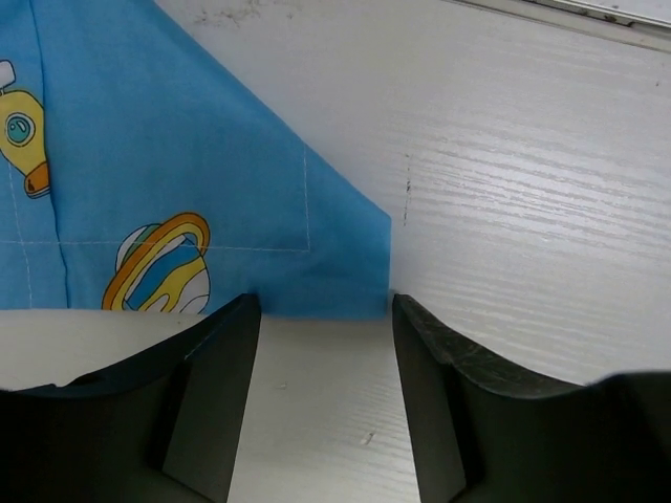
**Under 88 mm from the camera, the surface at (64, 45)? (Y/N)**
N

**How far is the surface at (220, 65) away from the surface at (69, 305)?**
about 108 mm

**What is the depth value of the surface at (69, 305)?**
about 158 mm

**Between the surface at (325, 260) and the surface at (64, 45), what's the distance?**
about 116 mm

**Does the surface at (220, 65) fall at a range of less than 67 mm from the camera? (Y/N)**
N

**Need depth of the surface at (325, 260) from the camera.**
about 148 mm

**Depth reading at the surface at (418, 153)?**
about 142 mm

